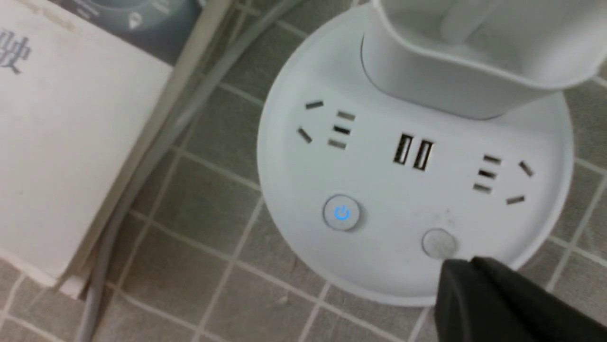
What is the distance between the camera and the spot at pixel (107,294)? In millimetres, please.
Depth: 215 millimetres.
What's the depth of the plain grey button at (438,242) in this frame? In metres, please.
0.178 metres.
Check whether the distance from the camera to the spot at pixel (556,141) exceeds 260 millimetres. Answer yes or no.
no
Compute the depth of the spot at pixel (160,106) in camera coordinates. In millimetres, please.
Maybe 179 millimetres.
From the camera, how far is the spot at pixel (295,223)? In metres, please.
Somewhere near 0.183 metres.
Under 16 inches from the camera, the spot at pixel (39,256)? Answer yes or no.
yes
